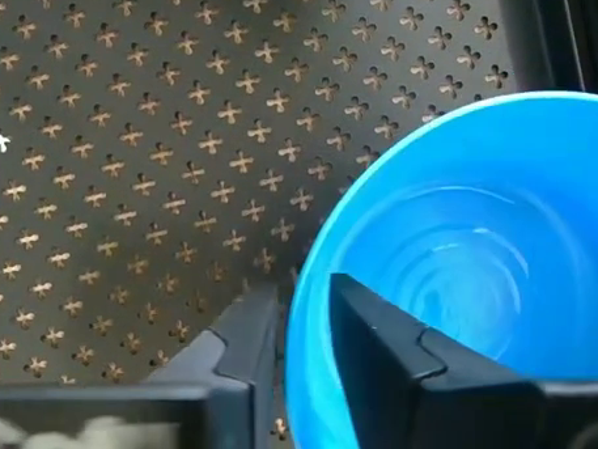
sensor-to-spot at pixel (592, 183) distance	11.7 cm
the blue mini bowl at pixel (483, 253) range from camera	13.8 cm
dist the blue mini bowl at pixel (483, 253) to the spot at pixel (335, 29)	8.4 cm
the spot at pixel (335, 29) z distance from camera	13.4 cm
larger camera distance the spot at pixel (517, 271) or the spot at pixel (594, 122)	the spot at pixel (517, 271)
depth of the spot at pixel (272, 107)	13.3 cm
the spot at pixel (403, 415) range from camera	6.6 cm
